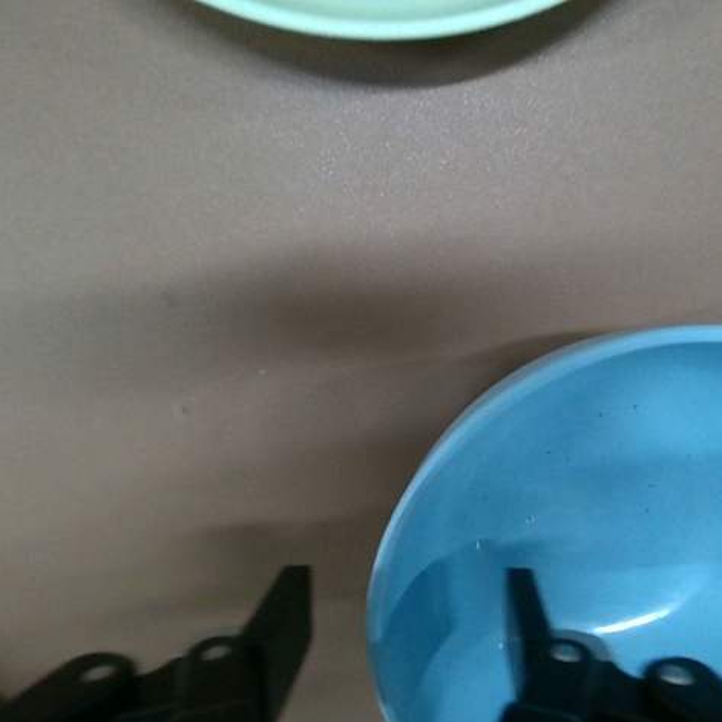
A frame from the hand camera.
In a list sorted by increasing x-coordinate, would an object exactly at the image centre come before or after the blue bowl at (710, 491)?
before
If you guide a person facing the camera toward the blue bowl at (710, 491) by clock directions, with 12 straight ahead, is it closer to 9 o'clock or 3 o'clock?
9 o'clock
